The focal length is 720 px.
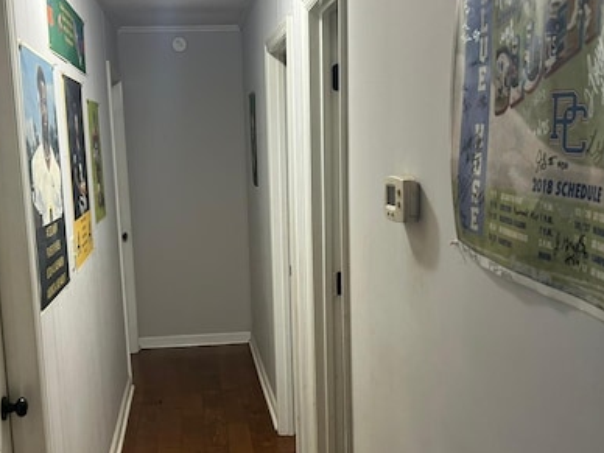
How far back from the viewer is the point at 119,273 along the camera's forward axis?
4223 millimetres

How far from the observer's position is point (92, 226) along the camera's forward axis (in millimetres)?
3152

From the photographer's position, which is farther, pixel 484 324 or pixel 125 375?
pixel 125 375

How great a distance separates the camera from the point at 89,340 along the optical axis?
2870 millimetres

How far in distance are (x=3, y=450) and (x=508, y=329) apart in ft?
4.45

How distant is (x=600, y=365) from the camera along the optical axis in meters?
0.80

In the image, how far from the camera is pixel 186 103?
5.20 meters

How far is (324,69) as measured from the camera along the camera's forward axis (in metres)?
2.50

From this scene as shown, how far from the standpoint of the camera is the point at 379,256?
169cm

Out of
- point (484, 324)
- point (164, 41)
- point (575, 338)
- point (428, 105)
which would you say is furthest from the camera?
point (164, 41)

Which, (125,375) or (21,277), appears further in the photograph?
(125,375)

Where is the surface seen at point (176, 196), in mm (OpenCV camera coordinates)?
(-922, -215, 5275)

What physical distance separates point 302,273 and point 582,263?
6.68 ft

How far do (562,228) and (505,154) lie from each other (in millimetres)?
176

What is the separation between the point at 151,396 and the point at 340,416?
2.06m

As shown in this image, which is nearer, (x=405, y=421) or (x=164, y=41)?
(x=405, y=421)

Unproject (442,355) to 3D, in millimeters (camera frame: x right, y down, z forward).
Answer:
(253, 233, 1291)

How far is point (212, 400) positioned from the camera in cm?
428

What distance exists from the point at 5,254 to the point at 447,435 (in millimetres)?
1157

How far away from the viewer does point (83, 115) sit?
3.05 meters

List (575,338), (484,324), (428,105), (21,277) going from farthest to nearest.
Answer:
(21,277), (428,105), (484,324), (575,338)

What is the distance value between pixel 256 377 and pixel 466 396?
3.62m

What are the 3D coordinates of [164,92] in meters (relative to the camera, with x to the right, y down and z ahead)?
(-0.98, -0.95, 5.16)
